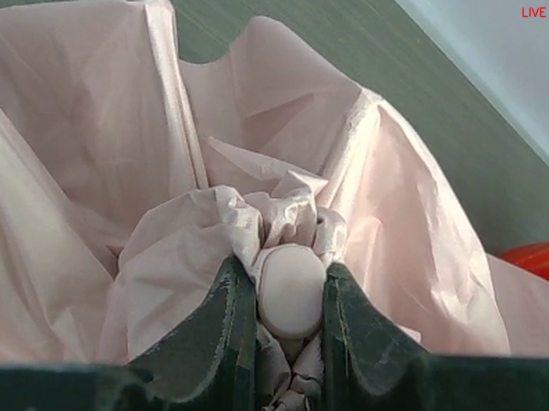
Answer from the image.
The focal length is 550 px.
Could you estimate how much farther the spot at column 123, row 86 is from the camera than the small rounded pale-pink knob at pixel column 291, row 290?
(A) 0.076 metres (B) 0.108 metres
B
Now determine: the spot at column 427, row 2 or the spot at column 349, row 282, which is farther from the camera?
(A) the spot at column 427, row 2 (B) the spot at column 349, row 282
A
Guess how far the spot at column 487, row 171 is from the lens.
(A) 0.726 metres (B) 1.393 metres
A
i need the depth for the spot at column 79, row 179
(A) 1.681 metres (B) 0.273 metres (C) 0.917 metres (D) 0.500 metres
B
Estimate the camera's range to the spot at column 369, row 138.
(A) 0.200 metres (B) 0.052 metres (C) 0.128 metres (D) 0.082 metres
A
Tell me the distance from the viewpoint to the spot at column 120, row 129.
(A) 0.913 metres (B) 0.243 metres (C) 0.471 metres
B
